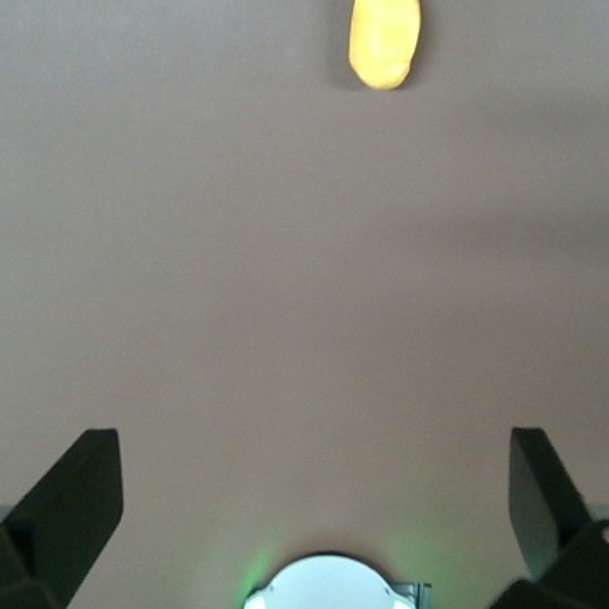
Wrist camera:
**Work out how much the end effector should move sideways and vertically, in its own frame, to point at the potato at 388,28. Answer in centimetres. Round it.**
It's 3 cm right and 18 cm up in the gripper's frame.

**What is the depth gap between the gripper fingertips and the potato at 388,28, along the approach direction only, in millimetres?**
355 mm along the approach axis.

